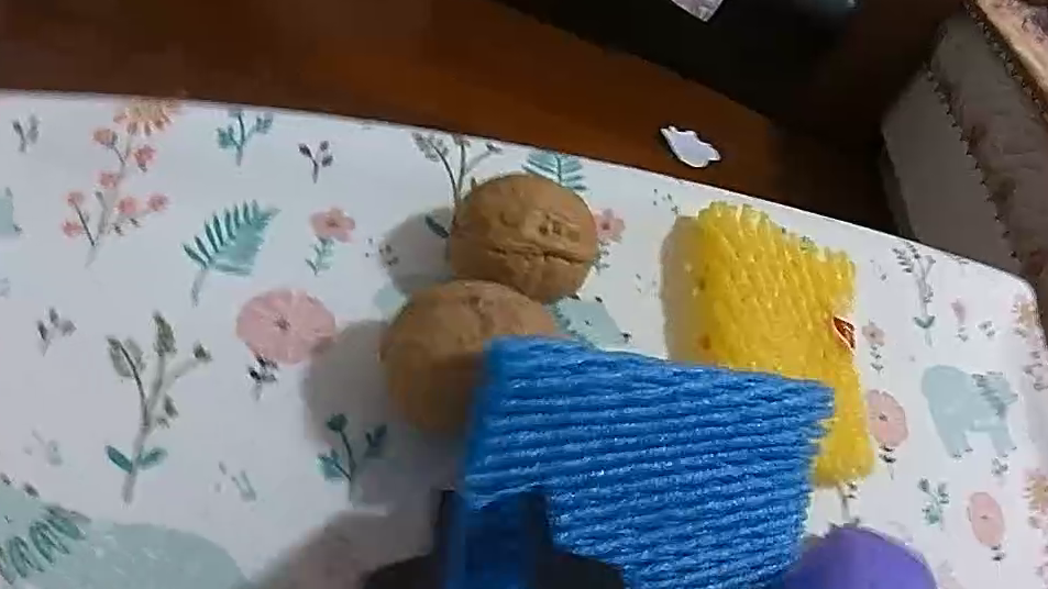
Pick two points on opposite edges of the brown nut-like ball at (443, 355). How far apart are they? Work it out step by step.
Actual span ~ 3.4 cm
Opposite edges: (394, 403), (512, 290)
Span in pixels = sqrt((512 - 394)**2 + (403 - 290)**2) = 163 px
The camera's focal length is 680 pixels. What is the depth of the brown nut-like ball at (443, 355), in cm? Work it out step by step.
Depth = focal length * actual span / span in pixels = 680 * 3.4 / 163 = 14.2 cm
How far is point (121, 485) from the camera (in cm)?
12.4
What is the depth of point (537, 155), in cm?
19.5
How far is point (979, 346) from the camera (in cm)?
22.8
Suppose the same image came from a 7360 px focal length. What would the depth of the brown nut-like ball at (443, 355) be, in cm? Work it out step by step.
Depth = focal length * actual span / span in pixels = 7360 * 3.4 / 163 = 153.5 cm
